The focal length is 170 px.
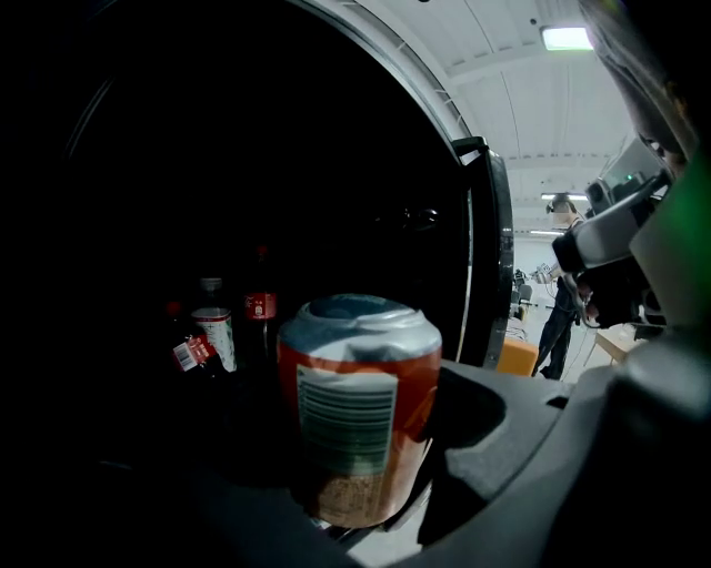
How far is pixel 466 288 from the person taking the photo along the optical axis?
191 millimetres

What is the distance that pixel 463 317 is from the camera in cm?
19.5

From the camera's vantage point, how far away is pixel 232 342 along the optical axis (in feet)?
0.82

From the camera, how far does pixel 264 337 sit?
10.62 inches

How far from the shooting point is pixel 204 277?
0.697 ft

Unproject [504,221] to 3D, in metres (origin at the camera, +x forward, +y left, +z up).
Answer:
(0.154, -0.178, 0.074)

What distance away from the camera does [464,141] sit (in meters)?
0.16

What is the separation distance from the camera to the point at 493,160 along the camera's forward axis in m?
0.15

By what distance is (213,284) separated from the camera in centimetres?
21.7

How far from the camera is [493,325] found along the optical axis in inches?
6.46
